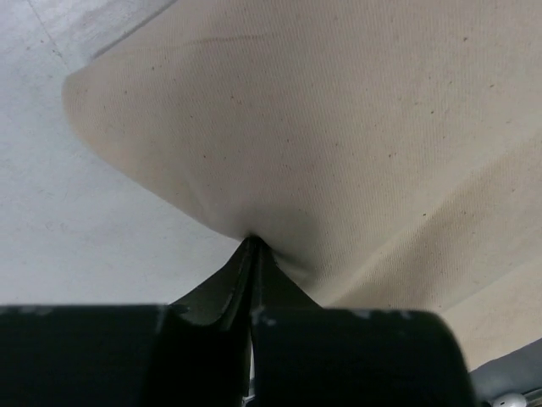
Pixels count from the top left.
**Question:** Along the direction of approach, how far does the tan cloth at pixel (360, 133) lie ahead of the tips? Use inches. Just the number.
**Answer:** 1.3

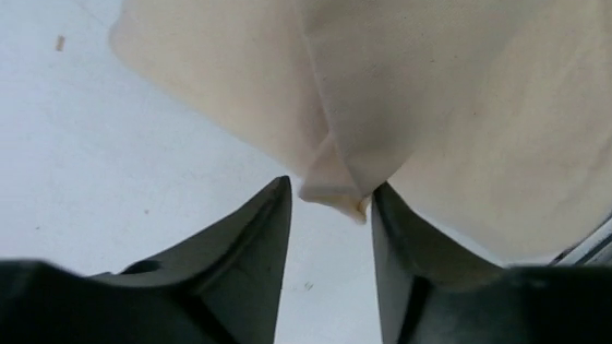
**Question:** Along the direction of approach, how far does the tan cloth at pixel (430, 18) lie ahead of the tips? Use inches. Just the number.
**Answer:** 2.2

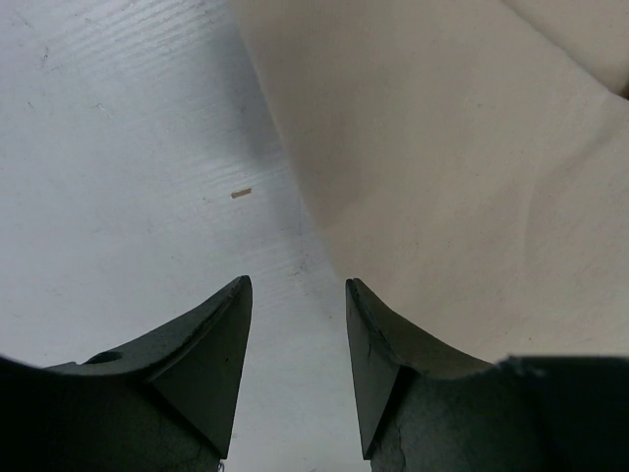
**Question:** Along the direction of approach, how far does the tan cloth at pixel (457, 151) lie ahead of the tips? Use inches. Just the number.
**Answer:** 2.7

